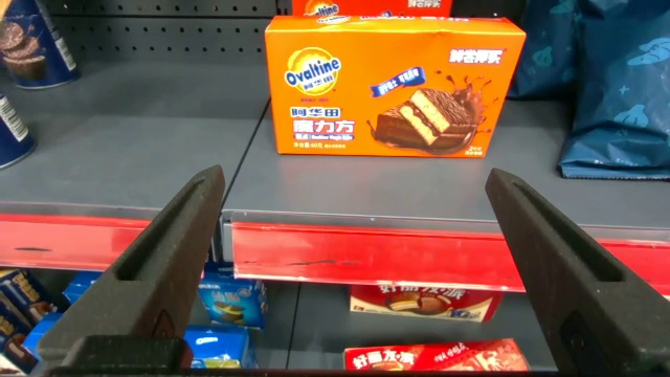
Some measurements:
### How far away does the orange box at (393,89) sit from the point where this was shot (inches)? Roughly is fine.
It's roughly 10 inches from the lens.

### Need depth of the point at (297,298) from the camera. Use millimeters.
The camera is 668 millimeters from the point at (297,298).

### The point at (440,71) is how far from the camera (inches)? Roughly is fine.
10 inches, roughly.

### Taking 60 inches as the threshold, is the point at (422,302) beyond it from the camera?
no

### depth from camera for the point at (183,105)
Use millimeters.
That's 369 millimeters.

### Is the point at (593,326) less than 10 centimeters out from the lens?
yes

